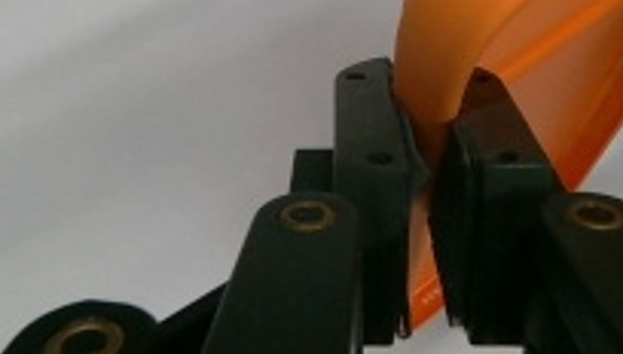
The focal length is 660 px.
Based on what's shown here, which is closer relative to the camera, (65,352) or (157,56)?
(65,352)

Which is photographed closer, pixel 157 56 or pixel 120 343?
pixel 120 343

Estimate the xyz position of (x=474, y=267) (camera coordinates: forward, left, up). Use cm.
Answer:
(7.3, -1.8, -1.0)

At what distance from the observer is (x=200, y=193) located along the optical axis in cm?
22.5

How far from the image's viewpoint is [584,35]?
0.11m

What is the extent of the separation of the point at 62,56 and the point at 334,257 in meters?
0.19

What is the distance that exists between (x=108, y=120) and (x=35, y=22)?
0.135ft

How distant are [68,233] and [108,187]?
0.060ft

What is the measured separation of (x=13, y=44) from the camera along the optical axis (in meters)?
0.22

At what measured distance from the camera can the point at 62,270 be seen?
0.22 metres

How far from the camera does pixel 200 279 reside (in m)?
0.22

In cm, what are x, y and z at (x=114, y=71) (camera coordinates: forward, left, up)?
(22.6, 6.6, 3.6)

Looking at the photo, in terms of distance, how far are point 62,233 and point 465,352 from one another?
0.14m

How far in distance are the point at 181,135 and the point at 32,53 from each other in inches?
2.19

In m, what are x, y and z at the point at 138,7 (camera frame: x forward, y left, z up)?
(0.230, 0.059, 0.059)

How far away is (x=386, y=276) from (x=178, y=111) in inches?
6.32

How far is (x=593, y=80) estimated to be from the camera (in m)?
0.14

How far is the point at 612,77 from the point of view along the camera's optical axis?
0.468 ft

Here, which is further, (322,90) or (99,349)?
(322,90)

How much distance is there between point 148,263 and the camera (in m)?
0.22

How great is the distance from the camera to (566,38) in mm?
112
